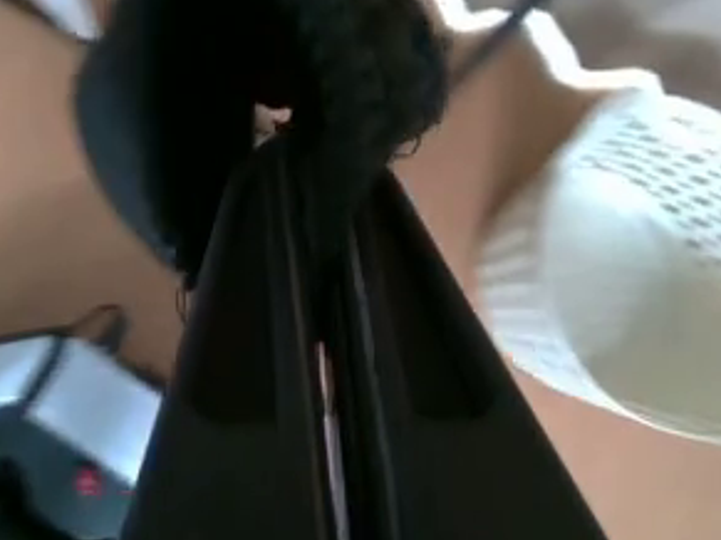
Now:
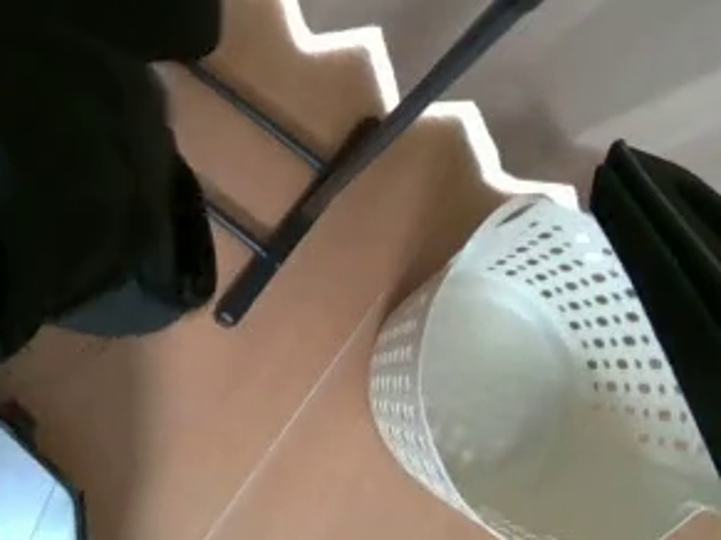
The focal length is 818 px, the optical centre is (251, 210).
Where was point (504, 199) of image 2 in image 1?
[593, 96]
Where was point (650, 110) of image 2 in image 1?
out of view
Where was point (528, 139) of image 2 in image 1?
[605, 34]
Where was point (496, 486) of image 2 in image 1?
[623, 375]
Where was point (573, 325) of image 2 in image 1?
[669, 209]
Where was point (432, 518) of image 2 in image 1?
[558, 415]
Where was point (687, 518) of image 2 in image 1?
out of view
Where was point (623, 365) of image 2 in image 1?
out of view
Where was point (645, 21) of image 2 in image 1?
out of view
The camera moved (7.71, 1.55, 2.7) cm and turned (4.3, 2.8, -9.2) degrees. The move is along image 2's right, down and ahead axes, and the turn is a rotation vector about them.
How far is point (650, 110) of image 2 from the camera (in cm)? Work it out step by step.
Same point in image 1: out of view, so can't triangulate
Estimated depth ≈ 96.3 cm
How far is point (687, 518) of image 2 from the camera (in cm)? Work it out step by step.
Same point in image 1: out of view, so can't triangulate
Estimated depth ≈ 96.5 cm
